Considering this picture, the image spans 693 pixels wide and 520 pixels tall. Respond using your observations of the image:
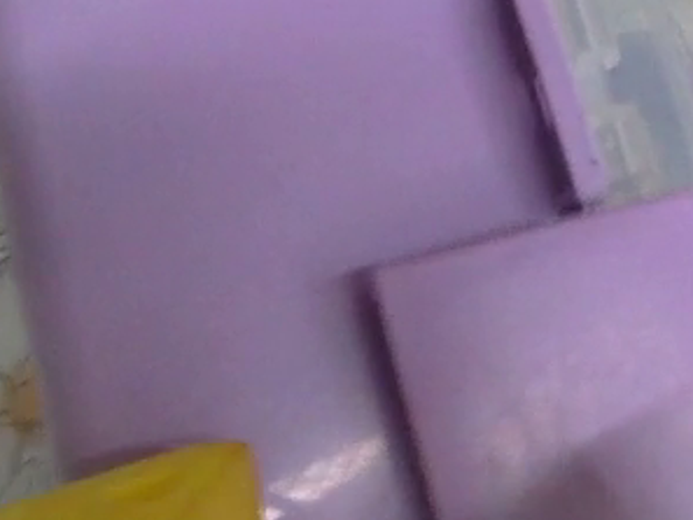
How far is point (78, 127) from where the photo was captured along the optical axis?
3.95 inches

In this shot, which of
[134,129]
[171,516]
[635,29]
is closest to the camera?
[171,516]

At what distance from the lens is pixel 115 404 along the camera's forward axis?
9.8cm

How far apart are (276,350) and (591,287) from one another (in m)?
0.038

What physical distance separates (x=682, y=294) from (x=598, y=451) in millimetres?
23

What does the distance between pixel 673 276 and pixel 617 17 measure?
0.038m

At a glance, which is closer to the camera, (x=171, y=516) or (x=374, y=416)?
(x=171, y=516)

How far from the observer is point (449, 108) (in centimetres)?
11.2

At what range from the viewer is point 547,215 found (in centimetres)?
11.4

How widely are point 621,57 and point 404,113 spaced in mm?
35

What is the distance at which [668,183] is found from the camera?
121 mm

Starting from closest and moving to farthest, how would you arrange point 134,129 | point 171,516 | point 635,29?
point 171,516 < point 134,129 < point 635,29

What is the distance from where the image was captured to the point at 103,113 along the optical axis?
0.101 metres

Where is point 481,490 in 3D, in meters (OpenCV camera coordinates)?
(0.015, 0.025, 0.103)

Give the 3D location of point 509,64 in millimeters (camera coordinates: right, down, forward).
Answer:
(21, -26, 116)

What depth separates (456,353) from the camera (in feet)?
0.342

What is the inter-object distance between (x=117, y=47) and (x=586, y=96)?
5.9cm

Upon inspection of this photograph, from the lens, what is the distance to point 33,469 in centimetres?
23.1

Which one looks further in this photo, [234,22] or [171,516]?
[234,22]

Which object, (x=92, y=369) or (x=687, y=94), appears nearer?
(x=92, y=369)

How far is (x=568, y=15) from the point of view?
0.118 m

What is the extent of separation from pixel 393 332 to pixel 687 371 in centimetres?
3.8

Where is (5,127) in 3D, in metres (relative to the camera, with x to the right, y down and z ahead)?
(-0.035, -0.014, 0.100)
